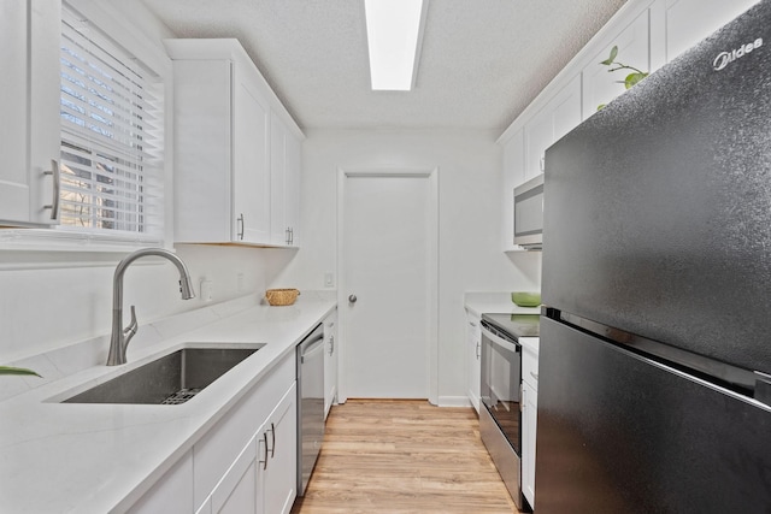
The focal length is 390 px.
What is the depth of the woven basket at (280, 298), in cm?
292.0
